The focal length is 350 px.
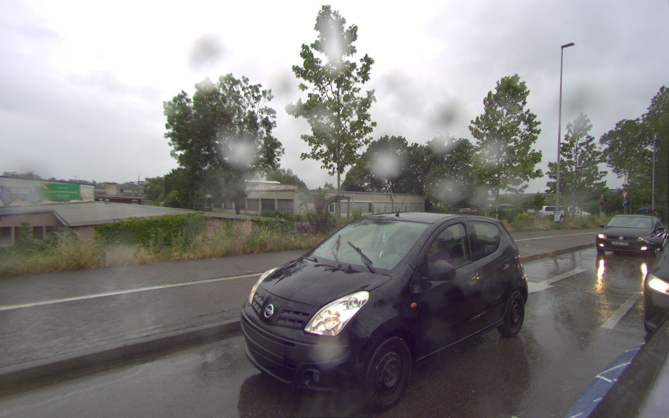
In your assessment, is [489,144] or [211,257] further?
[489,144]

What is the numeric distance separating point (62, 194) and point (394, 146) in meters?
56.7

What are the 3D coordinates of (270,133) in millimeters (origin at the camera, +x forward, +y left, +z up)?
(38059, 6570, 7618)

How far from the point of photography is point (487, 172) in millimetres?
19792

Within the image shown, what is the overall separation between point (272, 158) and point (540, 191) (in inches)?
2272

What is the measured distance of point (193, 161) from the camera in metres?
31.6

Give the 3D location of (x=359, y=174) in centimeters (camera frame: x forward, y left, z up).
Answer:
(7704, -665, 654)

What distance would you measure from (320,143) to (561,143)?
19191 millimetres

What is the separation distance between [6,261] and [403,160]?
69793 mm

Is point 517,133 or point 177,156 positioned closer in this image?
point 517,133

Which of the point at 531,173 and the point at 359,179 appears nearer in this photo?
the point at 531,173

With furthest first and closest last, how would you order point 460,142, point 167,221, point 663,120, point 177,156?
point 460,142
point 663,120
point 177,156
point 167,221

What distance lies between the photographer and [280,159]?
3863cm

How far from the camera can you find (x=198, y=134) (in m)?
30.9

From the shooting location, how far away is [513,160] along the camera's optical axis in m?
19.0

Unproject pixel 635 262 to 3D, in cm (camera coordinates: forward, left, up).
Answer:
(1013, -895, -163)

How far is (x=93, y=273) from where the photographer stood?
6247mm

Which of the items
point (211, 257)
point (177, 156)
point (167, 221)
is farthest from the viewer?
point (177, 156)

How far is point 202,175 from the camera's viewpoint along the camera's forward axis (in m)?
31.5

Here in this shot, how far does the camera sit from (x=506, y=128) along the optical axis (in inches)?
835

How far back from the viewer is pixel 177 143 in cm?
3545

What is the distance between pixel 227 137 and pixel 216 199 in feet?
27.3

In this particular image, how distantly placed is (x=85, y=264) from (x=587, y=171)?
31.4 meters
